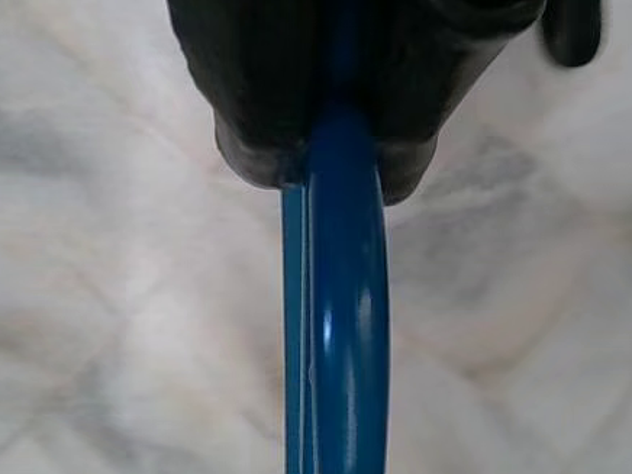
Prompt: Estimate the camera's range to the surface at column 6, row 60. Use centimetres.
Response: 59.9 centimeters.

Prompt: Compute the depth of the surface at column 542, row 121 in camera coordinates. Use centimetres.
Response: 64.3 centimeters.

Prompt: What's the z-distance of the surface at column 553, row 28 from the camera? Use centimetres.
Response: 60.2 centimeters.

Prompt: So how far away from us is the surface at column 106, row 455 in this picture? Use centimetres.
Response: 71.6 centimeters.

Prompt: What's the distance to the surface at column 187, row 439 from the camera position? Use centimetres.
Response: 71.4 centimeters.

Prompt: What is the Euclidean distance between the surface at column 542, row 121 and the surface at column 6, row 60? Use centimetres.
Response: 58.2 centimeters.

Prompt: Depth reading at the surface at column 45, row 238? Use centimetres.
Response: 64.7 centimeters.

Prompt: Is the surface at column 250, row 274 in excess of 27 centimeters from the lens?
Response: Yes.

